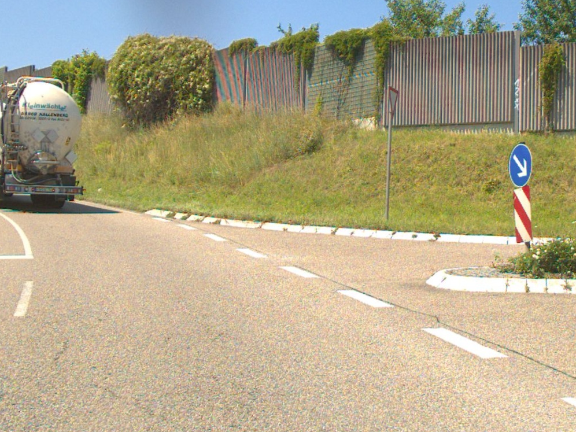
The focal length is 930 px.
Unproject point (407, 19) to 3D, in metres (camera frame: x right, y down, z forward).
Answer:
(5.08, -7.99, 39.33)

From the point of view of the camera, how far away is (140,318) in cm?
978

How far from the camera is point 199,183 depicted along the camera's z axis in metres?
33.3

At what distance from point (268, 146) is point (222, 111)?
670 cm

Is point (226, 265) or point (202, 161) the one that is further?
point (202, 161)

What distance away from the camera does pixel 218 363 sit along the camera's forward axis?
7.64 metres

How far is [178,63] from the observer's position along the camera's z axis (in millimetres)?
43863

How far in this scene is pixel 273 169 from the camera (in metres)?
31.4

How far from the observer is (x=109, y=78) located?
158ft

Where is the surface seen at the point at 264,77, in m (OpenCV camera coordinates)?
(-1.00, -5.65, 39.95)

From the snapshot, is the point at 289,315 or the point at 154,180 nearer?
the point at 289,315

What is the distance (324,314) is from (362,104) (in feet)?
80.1

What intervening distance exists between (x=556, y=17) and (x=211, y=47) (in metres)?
19.2

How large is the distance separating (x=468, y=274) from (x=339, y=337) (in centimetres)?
393

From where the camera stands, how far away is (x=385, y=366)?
749cm

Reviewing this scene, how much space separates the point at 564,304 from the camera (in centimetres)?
1045

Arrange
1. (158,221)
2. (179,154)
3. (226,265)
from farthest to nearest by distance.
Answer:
(179,154) → (158,221) → (226,265)

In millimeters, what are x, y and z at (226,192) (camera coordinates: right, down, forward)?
(-2049, -754, 31240)

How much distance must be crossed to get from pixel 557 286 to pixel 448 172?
50.7ft

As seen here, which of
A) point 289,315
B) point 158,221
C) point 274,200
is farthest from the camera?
point 274,200

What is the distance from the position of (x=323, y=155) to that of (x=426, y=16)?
40.5 ft

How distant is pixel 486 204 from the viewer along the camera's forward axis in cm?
2473

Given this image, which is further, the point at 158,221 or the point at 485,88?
the point at 485,88
